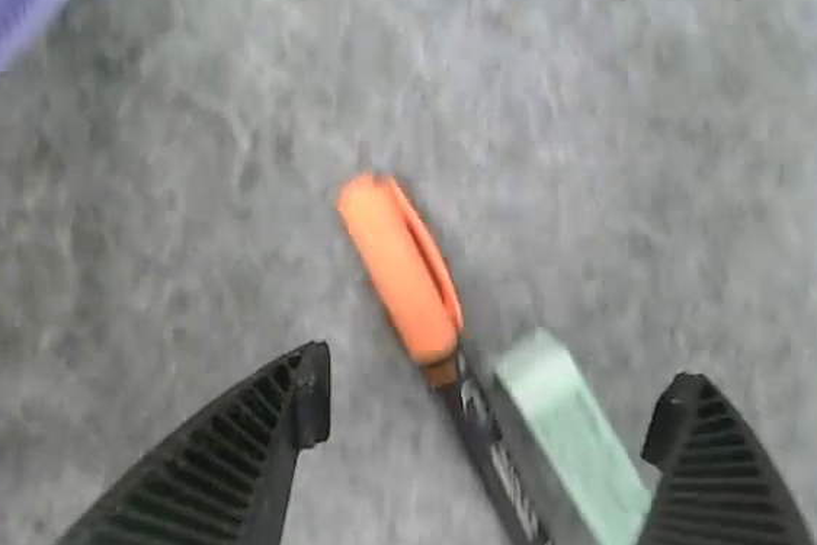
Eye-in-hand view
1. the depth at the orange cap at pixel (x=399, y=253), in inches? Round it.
About 6 in.
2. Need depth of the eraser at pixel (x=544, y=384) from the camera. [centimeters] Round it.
Roughly 15 cm.
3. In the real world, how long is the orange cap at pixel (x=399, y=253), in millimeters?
I'd guess 45 mm.
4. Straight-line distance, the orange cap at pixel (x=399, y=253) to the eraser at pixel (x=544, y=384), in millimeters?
45 mm or so.
